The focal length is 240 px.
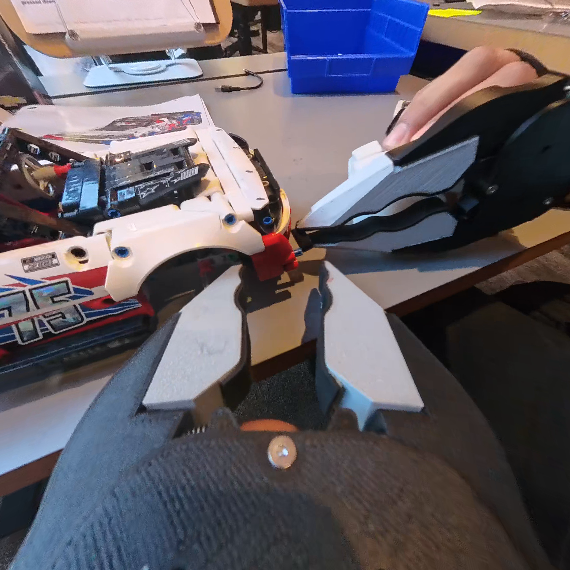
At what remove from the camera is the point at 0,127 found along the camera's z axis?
0.990 feet

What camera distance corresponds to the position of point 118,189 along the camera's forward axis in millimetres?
121

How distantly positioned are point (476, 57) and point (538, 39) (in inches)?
14.62

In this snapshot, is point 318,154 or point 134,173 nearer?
point 134,173

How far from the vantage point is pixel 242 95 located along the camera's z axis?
1.406ft

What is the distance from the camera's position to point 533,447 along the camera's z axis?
7.37 inches

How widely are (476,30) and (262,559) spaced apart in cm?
64.2

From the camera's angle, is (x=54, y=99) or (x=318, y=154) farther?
(x=54, y=99)

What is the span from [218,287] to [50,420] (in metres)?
0.114

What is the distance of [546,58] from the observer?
0.324m

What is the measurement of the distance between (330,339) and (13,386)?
0.177 m

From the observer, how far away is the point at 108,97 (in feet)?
1.392

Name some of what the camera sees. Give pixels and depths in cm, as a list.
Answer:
- tabletop (308, 145): 30.9 cm
- short blue pin (298, 252): 15.2 cm

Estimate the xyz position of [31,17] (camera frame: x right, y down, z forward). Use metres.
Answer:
(-0.367, -0.388, 0.346)

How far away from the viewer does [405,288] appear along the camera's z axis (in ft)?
0.562

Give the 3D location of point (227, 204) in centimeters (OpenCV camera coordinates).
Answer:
(-2.9, -4.1, 12.0)

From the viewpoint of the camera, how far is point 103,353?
0.143 meters

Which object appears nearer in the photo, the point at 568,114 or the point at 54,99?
the point at 568,114
